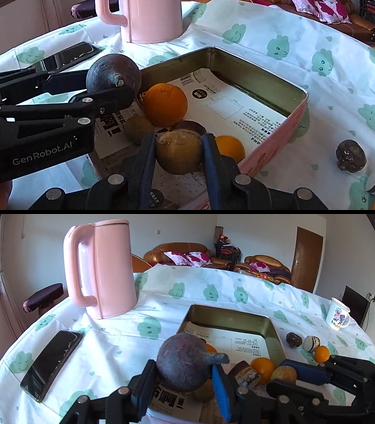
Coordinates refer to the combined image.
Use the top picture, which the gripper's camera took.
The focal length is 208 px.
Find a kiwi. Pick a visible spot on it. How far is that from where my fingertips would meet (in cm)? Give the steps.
Where the fingertips would meet: pixel (178, 143), depth ≈ 12.9 cm
Kiwi: pixel (138, 129), depth ≈ 18.6 cm
Ahead = object depth - fingertip depth = 18.6 - 12.9 = 5.7 cm
Right of the fingertips ≈ -3.6 cm
Down from the fingertips ≈ 0.3 cm
Total distance = √(ahead² + right² + down²) = √(5.7² + (-3.6)² + 0.3²) = 6.7 cm
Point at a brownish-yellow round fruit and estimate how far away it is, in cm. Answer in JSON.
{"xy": [179, 151], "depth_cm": 10.9}
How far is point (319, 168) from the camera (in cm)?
15.6
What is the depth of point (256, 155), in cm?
13.2
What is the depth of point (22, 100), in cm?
13.7
